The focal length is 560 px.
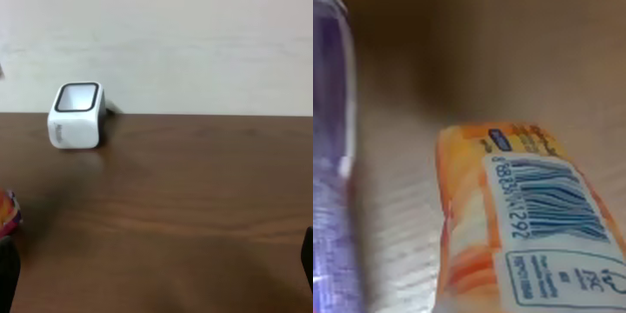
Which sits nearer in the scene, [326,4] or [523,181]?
[523,181]

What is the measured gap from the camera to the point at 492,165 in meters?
0.10

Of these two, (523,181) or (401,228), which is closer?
(523,181)

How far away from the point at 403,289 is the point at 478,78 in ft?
0.25

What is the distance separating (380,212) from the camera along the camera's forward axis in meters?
0.19

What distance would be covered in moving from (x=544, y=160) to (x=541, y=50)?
9.2 cm

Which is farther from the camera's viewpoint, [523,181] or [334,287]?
[334,287]

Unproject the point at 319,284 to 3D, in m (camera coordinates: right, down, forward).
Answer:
(-0.035, 0.030, 0.140)

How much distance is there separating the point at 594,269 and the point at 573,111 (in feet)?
0.40

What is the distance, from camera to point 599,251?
0.08 metres

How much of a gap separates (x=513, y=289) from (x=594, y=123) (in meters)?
0.13

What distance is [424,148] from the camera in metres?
0.19

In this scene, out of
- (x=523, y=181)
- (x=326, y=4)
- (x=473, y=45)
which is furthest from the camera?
(x=473, y=45)

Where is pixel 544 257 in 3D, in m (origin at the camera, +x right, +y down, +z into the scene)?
(0.011, 0.014, 0.077)

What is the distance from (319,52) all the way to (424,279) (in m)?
0.09

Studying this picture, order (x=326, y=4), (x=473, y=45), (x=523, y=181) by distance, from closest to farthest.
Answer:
(x=523, y=181), (x=326, y=4), (x=473, y=45)

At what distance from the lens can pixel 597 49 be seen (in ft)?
0.62

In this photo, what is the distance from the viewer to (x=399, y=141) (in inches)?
7.46

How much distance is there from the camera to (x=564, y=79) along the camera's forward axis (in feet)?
0.62

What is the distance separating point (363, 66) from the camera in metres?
0.18

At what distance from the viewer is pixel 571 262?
77 millimetres

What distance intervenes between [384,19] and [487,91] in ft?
0.13

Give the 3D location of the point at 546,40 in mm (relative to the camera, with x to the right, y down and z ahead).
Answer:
(27, -40, 188)
